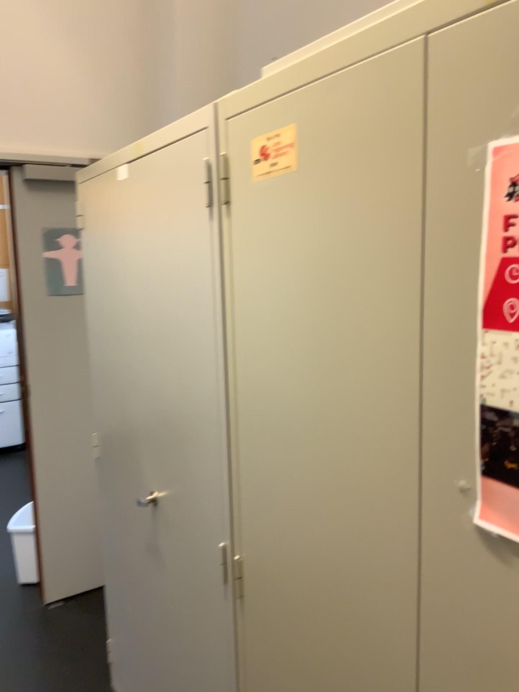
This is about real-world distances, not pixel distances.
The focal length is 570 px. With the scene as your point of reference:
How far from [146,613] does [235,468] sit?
858 mm

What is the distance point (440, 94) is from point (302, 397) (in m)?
0.49

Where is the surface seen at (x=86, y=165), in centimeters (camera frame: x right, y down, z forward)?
(-75, -76, 252)

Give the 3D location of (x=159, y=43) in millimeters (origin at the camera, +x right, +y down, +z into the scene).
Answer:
(-441, -1316, 2564)

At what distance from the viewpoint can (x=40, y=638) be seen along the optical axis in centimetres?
246

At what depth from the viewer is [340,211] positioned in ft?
2.64

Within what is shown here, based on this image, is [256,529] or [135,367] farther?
[135,367]

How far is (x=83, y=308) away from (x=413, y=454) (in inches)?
63.9

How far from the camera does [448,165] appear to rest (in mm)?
641

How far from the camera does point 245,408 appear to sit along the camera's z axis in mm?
1086

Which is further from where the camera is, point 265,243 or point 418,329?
point 265,243

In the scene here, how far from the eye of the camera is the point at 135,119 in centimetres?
270

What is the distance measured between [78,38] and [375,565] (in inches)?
100.0

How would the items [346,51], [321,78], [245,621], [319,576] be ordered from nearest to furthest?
[346,51] < [321,78] < [319,576] < [245,621]

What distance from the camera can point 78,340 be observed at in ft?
8.71

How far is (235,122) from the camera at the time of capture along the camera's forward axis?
1.01m

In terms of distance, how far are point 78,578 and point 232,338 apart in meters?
2.20

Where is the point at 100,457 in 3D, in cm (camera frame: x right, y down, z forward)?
(-57, 43, 207)

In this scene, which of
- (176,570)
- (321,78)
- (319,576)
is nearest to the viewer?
(321,78)

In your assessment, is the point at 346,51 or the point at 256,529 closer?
the point at 346,51

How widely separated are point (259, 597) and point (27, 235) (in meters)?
1.93

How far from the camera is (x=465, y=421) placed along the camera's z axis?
2.16ft

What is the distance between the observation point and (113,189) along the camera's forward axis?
1.62m
